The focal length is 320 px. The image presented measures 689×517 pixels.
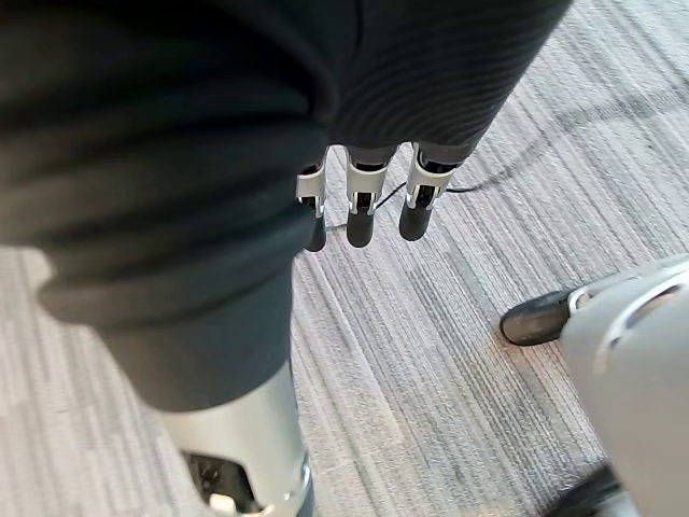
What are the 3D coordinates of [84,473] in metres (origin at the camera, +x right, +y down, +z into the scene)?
(-0.630, 0.504, 0.807)

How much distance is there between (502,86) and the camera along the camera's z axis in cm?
7.4

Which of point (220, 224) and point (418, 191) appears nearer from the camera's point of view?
point (220, 224)

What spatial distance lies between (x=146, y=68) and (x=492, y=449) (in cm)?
63.2

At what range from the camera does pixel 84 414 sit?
32.17 inches

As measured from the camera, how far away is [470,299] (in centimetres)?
54.1

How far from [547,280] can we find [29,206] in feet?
1.957

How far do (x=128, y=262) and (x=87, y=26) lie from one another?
31mm

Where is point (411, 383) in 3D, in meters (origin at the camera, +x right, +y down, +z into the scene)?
(0.130, 0.194, 0.564)

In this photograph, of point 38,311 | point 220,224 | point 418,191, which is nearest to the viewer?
point 220,224

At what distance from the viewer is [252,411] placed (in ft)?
0.241

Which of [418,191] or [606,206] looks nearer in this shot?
[418,191]

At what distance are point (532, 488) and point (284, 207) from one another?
636 mm

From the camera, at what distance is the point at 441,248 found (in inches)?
22.12

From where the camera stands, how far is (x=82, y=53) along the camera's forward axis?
0.038 m

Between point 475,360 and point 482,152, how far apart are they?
0.349 m

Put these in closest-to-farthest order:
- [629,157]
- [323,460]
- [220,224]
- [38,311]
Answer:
[220,224]
[629,157]
[323,460]
[38,311]

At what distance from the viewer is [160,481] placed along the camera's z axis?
0.722 metres

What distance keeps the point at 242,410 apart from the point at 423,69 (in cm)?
8.1

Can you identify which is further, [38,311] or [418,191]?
[38,311]

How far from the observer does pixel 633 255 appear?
47.9 cm

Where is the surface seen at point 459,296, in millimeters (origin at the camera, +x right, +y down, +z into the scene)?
(206, 42, 547)

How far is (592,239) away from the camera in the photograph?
497 millimetres
